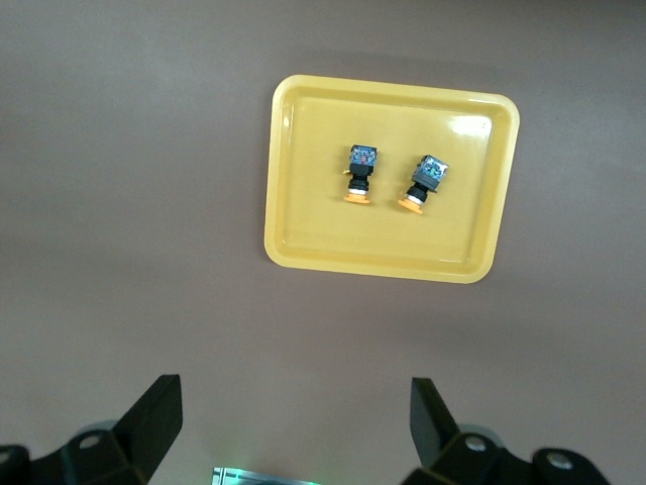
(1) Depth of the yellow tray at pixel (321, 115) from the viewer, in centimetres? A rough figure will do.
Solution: 55 cm
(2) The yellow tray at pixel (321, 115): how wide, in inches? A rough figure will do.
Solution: 13 in
